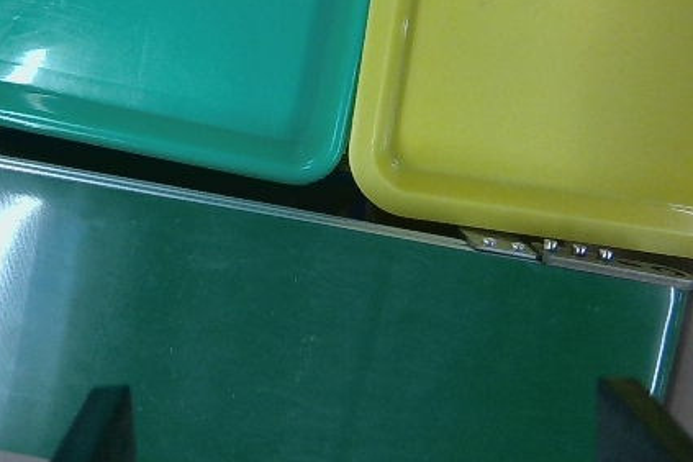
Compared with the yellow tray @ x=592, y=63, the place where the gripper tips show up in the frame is lower.
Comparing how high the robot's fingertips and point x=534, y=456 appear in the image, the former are higher.
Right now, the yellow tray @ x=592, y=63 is 0.330 meters from the gripper tips.
